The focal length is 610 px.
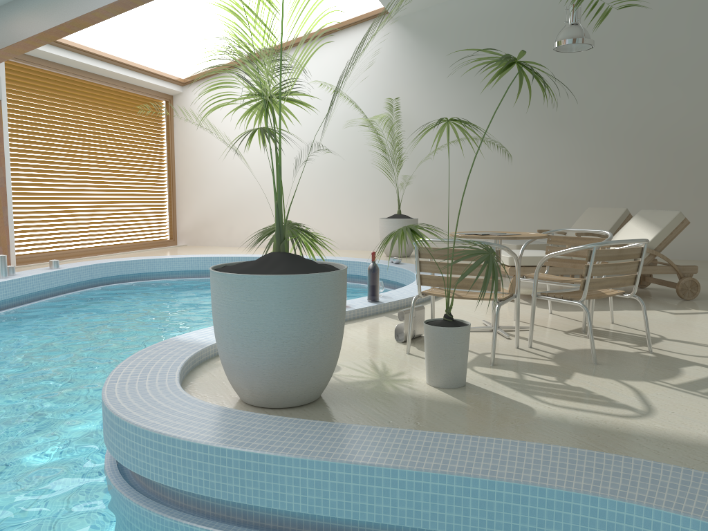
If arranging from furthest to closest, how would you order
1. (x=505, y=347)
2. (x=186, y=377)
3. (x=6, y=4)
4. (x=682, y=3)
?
(x=682, y=3), (x=6, y=4), (x=505, y=347), (x=186, y=377)

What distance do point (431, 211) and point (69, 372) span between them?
7709 mm

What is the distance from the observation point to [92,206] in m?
10.5

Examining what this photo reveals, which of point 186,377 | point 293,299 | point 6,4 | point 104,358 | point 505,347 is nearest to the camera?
point 293,299

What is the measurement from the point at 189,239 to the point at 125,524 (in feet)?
34.8

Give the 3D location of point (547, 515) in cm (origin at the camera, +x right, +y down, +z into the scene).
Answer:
(61, 79, 193)

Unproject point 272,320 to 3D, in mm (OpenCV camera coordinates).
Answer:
(-357, 240, 2673)

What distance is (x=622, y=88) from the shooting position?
9.94 metres

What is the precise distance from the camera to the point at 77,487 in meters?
2.62

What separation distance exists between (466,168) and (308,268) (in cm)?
842

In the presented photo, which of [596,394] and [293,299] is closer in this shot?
[293,299]

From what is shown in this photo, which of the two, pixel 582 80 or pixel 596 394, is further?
pixel 582 80

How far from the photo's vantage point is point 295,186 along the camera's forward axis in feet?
38.5

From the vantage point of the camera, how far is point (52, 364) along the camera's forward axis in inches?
179

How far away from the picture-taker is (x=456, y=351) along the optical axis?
3135 millimetres

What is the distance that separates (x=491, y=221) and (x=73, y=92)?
7358 mm

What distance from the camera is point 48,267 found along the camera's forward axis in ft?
25.7

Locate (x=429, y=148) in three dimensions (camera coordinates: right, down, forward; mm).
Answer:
(1338, -2078, 10935)

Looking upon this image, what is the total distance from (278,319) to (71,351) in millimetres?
3015

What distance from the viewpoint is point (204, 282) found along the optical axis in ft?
29.5

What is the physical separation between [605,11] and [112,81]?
364 inches

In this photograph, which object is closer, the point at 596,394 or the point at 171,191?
the point at 596,394

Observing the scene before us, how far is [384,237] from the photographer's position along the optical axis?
33.3 ft
